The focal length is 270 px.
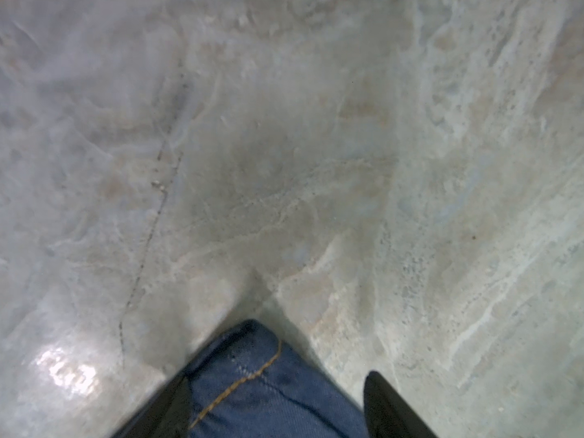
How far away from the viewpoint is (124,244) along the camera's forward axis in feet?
0.27

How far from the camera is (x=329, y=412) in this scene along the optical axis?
0.11 meters

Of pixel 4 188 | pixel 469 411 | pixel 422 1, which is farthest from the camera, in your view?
pixel 469 411

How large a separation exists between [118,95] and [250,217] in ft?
0.16

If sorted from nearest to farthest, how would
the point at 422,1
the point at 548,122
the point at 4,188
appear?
the point at 4,188 → the point at 422,1 → the point at 548,122

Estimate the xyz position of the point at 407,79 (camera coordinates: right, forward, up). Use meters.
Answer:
(0.039, 0.096, 0.044)

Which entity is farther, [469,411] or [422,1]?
[469,411]

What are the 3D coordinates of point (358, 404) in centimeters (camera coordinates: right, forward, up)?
(2.8, 11.8, -7.5)

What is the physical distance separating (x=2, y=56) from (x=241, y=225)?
74 mm

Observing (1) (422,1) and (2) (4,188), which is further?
(1) (422,1)

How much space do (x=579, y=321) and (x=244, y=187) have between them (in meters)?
0.18

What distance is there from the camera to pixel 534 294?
0.13m

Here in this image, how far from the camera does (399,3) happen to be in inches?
3.55

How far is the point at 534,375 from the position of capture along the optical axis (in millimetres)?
145

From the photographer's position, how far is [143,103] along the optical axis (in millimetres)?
76

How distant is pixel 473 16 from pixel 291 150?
0.08m

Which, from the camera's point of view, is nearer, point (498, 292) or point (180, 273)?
point (180, 273)

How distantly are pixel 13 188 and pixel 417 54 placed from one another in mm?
129

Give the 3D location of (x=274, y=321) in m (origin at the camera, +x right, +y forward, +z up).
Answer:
(-0.007, 0.100, -0.035)

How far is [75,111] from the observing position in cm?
7.2

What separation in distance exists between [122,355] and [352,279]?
0.277ft

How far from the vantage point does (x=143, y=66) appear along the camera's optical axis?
7.5 centimetres

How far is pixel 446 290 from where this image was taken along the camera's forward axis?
4.66 inches
